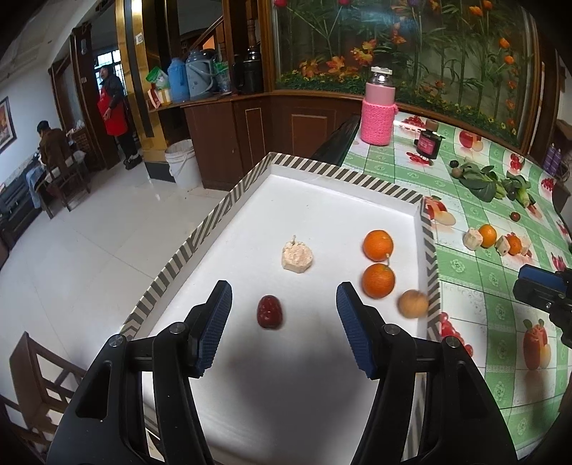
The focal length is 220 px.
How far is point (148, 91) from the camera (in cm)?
124.7
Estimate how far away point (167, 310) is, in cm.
16.7
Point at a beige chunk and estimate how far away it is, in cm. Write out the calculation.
Pixel: (296, 255)
Edges: (283, 247), (308, 267)
Apparent size = sqrt((308 - 283)**2 + (267 - 247)**2) = 32 px
Actual size ~ 3.0 cm
Distance from the camera = focal length * actual size / apparent size = 220 * 3.0 / 32 = 20.6 cm
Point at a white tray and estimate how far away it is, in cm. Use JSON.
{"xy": [286, 394], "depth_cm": 13.0}
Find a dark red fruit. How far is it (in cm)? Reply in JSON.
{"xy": [269, 313], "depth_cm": 16.0}
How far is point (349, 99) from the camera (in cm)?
105.9
